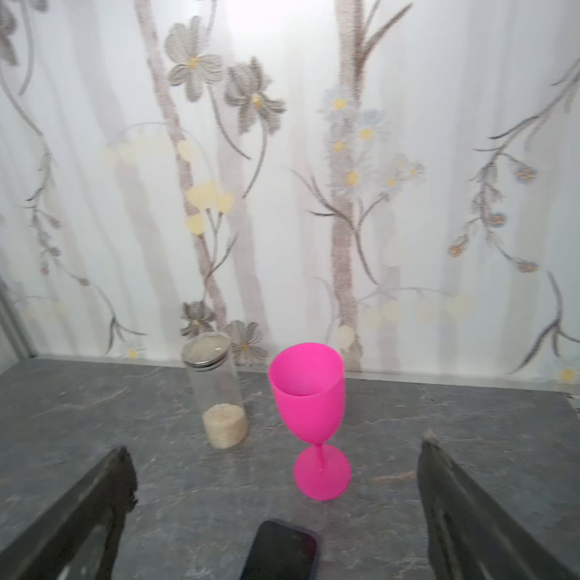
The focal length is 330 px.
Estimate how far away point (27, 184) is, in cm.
66.0
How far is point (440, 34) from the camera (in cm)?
41.1
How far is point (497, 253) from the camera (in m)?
0.49
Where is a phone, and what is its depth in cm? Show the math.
Pixel: (283, 550)
Opposite edges: (250, 550), (317, 550)
Apparent size = 317 − 250 = 67 px
Real size ≈ 7.3 cm
Depth = focal length × real size / apparent size = 330 × 7.3 / 67 = 36.0 cm
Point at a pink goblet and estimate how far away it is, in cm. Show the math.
Pixel: (306, 369)
Opposite edges: (303, 343), (315, 498)
Apparent size = √((315 − 303)² + (498 − 343)²) = 155 px
Real size ≈ 18.5 cm
Depth = focal length × real size / apparent size = 330 × 18.5 / 155 = 39.4 cm
